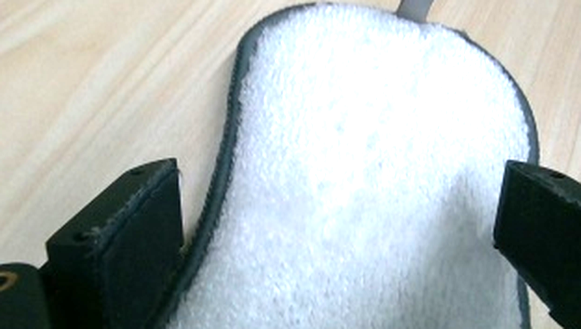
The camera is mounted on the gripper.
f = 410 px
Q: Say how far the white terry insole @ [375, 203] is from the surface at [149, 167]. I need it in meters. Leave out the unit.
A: 0.054
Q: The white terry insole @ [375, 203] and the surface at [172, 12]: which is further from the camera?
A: surface at [172, 12]
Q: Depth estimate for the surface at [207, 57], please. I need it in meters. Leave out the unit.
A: 0.138
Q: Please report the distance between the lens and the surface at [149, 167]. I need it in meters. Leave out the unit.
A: 0.085
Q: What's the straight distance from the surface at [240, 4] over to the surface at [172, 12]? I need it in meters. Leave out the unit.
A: 0.025
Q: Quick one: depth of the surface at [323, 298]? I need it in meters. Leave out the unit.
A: 0.091
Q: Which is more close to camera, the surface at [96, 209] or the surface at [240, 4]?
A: surface at [96, 209]
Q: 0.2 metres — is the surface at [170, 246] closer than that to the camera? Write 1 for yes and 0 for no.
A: 1
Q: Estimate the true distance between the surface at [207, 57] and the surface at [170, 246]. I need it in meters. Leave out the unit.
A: 0.075
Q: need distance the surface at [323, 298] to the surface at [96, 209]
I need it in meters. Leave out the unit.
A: 0.051
